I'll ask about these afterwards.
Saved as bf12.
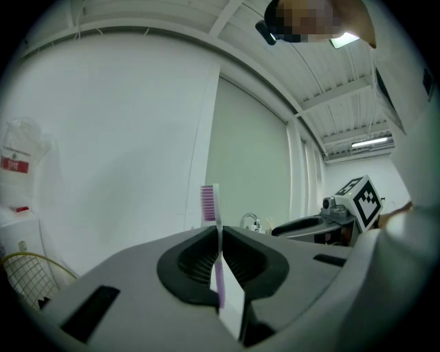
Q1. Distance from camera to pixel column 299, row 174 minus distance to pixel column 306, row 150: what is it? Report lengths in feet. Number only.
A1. -2.2

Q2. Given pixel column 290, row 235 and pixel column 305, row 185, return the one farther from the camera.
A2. pixel column 305, row 185

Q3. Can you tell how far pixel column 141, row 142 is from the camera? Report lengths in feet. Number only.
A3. 1.5

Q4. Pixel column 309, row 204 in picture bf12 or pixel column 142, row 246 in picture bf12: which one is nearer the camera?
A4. pixel column 142, row 246 in picture bf12

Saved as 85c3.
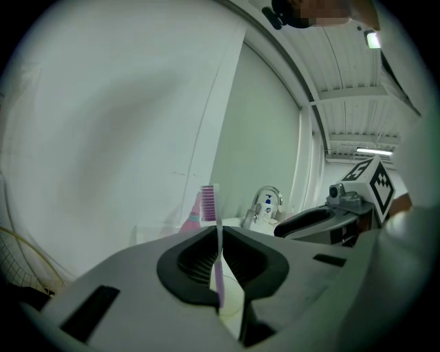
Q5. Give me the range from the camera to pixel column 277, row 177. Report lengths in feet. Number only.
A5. 3.5

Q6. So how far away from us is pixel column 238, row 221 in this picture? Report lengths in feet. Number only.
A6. 1.9

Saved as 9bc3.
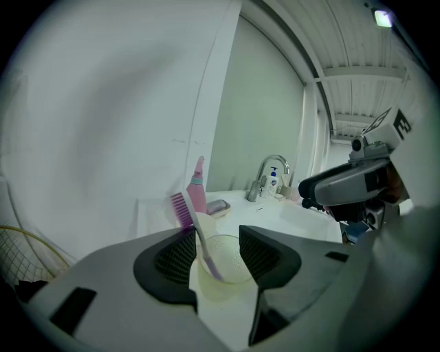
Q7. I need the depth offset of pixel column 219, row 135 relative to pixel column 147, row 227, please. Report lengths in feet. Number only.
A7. 1.1

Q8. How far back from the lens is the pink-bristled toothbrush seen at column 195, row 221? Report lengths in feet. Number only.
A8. 0.3

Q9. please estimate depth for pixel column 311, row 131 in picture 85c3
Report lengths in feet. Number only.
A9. 4.5

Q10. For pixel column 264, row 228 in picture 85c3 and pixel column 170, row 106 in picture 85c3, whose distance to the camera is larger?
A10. pixel column 264, row 228 in picture 85c3

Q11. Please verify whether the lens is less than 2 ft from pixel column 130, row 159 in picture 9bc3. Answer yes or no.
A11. Yes.

